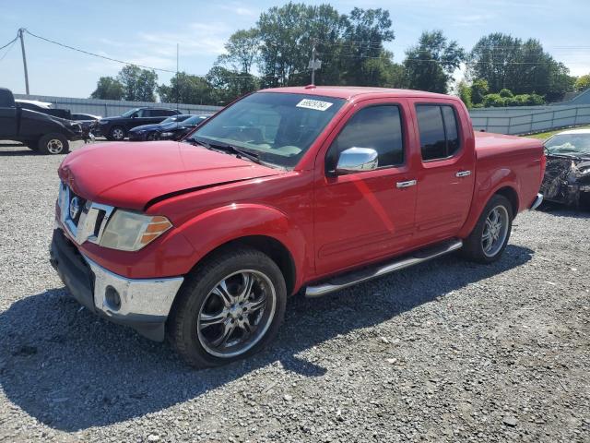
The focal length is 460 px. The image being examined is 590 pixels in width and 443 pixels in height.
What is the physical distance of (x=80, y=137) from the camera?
15297 mm

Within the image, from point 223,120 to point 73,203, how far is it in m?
1.69

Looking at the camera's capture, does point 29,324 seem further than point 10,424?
Yes

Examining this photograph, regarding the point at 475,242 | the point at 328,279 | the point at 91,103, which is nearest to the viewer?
the point at 328,279

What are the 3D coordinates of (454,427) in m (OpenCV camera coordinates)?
(0.94, 1.21, 2.70)

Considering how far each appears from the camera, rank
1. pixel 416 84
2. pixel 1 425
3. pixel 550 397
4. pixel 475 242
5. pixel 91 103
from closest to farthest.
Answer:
pixel 1 425, pixel 550 397, pixel 475 242, pixel 91 103, pixel 416 84

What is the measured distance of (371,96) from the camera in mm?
3920

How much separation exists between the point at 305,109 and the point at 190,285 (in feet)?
5.98

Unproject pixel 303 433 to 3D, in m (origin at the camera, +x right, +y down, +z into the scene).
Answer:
(0.05, 1.19, 2.57)

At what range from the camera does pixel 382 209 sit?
12.8 feet

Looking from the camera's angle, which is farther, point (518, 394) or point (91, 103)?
point (91, 103)

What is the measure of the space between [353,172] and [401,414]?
1.80m

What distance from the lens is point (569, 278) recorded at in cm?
522

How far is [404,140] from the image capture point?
413cm

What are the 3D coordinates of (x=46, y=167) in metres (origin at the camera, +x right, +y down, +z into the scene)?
(-6.27, -1.36, 11.56)

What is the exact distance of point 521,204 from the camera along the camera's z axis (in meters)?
5.71

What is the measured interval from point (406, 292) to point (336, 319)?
1.02 m

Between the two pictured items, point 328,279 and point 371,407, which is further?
point 328,279

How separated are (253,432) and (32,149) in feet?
48.6

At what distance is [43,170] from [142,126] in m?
7.84

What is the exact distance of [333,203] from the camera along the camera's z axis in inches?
138

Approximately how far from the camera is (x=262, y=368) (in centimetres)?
316

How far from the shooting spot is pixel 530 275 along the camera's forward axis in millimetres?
5258
